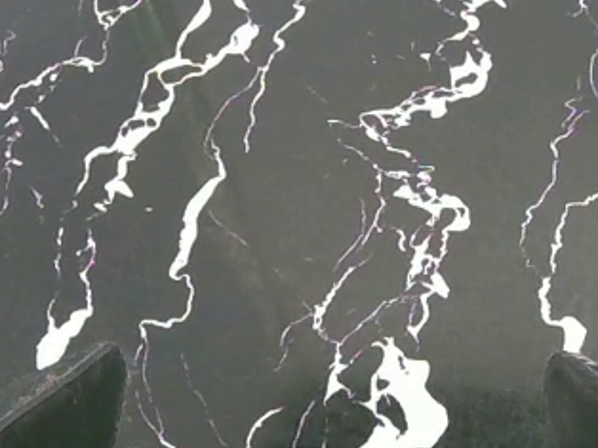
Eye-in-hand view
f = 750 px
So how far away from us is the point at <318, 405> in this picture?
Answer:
Approx. 0.24 metres
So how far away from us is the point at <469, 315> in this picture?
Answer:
Approx. 0.25 metres
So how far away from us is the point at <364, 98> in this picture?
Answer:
Approx. 0.32 metres
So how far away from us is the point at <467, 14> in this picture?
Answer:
Approx. 0.34 metres
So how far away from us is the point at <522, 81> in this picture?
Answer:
Approx. 0.31 metres
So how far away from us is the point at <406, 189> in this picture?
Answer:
Approx. 0.28 metres
